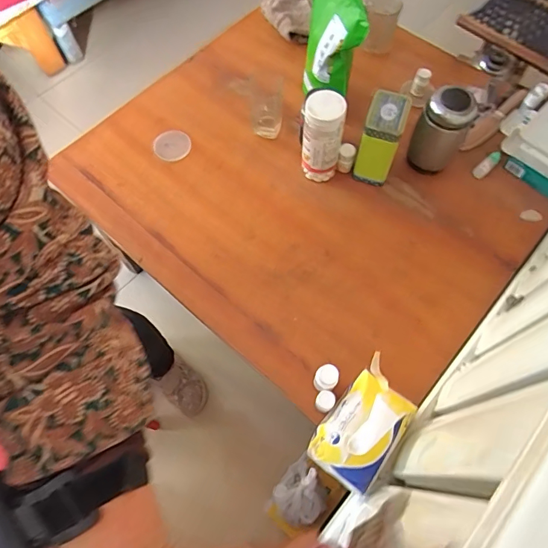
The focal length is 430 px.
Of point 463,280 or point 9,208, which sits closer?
point 9,208

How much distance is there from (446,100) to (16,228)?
70.1cm

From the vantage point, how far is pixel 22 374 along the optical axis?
0.257m

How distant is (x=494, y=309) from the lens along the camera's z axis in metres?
0.699

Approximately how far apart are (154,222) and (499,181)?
2.083 ft

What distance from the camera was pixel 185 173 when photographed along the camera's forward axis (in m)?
0.833

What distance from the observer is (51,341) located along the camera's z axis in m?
0.260

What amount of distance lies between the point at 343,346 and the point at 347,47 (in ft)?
1.673

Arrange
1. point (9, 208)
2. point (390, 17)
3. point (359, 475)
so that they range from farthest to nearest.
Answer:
point (390, 17), point (359, 475), point (9, 208)

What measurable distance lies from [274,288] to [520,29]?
1.126m

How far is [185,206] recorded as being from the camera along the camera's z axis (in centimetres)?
77.3

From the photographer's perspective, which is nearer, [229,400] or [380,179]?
[380,179]

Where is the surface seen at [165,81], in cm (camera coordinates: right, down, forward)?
(-23.4, -41.6, 93.2)

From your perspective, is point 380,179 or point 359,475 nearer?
point 359,475

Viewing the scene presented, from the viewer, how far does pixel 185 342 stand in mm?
1128

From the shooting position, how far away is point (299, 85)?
903 millimetres

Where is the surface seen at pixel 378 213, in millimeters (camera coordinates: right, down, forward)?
(188, -109, 767)

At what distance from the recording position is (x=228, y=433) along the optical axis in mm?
1407

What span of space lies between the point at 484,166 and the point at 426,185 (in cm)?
11.1

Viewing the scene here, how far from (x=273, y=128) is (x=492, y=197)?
1.404ft

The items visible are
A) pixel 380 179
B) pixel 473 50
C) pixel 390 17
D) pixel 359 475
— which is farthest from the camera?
pixel 473 50

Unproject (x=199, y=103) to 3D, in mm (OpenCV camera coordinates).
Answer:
(-157, -360, 909)

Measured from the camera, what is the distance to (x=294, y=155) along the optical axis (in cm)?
83.0
